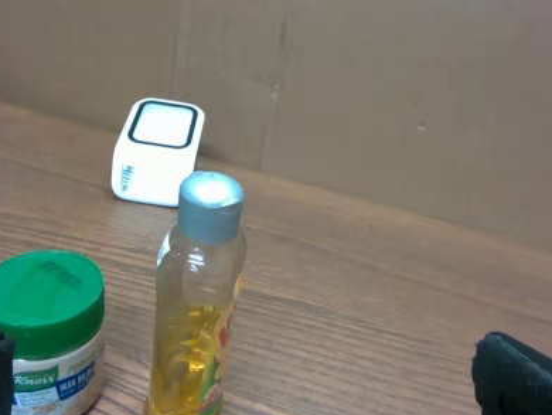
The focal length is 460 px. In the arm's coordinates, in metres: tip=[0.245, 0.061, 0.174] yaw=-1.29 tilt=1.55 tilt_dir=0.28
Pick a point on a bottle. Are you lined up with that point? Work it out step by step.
Bottle: pixel (204, 248)
Going straight down, the gripper lands: below the picture
Gap right in the picture ≈ -0.016 m
Gap up in the picture ≈ 0.112 m
Picture right, in the arm's axes = (cos(yaw), sin(yaw)) = (cos(-1.29), sin(-1.29)) = (0.277, -0.961)
Picture up, in the arm's axes = (-sin(yaw), cos(yaw)) = (0.961, 0.277)
Move = gap right × picture right + gap up × picture up = -0.016 × (0.277, -0.961) + 0.112 × (0.961, 0.277) = (0.103, 0.046) m
Goal = tip + move = (0.245, 0.061) + (0.103, 0.046) = (0.348, 0.107) m
Length of the move = √(0.103² + 0.046²) = 0.113 m
Lined up (within 0.02 m)? 0.113 ≥ 0.02, so no
